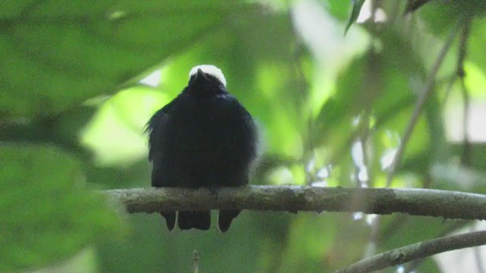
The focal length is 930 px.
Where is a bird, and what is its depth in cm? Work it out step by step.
Location: (203, 145)
Opposite edges: (195, 228), (209, 64)
Size in pixels = sqrt((209 - 195)**2 + (228 - 64)**2) = 165 px
Actual size ~ 8.5 cm
Depth = focal length * actual size / size in pixels = 930 * 8.5 / 165 = 47.9 cm
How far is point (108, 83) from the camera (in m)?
0.230
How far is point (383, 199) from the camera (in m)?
0.343
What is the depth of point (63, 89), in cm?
22.8
